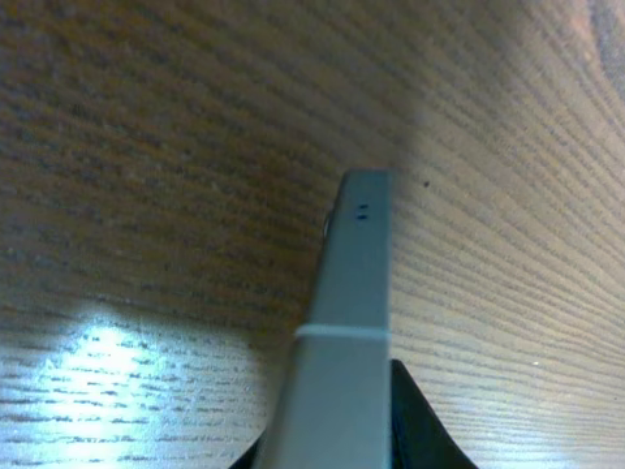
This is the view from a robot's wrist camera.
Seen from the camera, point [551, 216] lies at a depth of 0.113 metres.
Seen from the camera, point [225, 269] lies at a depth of 0.081 metres.
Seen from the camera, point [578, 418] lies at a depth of 0.199 metres.
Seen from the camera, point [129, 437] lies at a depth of 0.091 metres.
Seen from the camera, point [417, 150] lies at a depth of 0.085 metres.
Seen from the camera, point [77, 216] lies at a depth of 0.067 metres.
